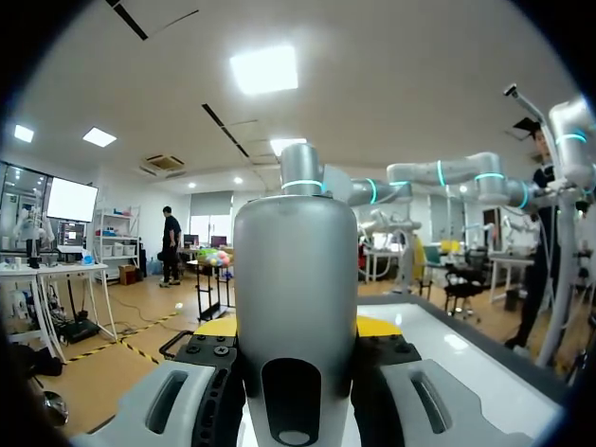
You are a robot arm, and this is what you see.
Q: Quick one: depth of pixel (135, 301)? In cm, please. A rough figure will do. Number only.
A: 216
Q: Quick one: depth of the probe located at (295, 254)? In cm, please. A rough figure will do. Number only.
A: 7
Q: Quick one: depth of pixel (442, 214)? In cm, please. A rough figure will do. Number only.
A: 416
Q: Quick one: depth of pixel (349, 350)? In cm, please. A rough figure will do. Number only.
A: 7
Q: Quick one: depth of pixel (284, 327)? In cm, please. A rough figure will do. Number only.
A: 6
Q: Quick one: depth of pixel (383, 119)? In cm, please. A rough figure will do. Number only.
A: 233
